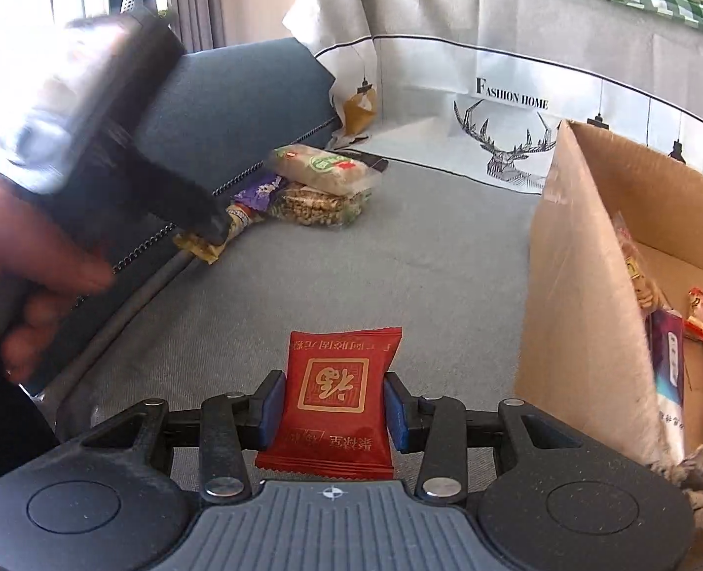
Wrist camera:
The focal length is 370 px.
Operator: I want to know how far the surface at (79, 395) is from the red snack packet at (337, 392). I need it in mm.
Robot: roughly 201 millimeters
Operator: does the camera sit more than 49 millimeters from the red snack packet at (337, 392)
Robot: yes
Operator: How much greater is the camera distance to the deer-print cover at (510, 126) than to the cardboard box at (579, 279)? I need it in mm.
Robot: roughly 378 millimeters
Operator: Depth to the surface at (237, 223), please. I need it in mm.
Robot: roughly 331 millimeters
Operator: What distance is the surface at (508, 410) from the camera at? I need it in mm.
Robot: roughly 85 millimeters
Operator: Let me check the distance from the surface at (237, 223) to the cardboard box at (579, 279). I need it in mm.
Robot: roughly 286 millimeters
